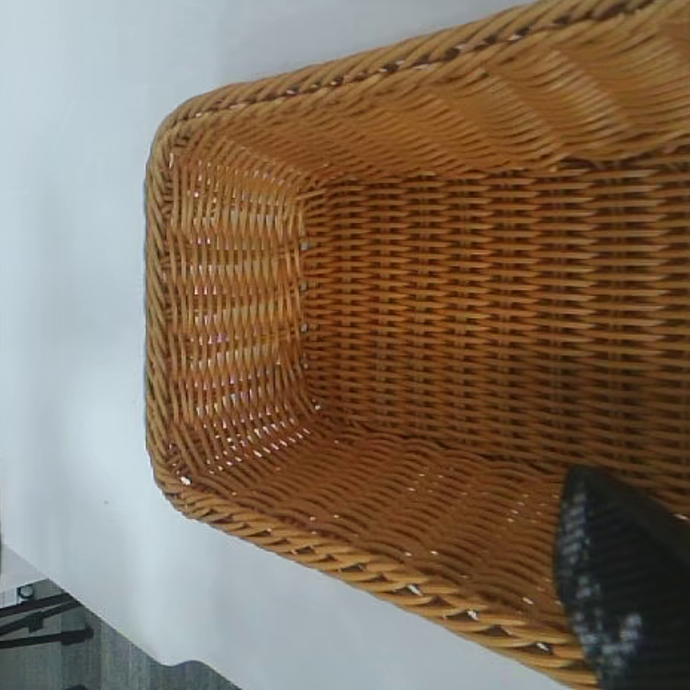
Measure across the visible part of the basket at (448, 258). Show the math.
Actual size ≈ 18.8 cm
Edges: (448, 30), (448, 628)
Size in the image = 628 - 30 = 598 px
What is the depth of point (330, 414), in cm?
37.8
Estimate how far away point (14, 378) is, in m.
0.708
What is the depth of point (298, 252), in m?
0.385
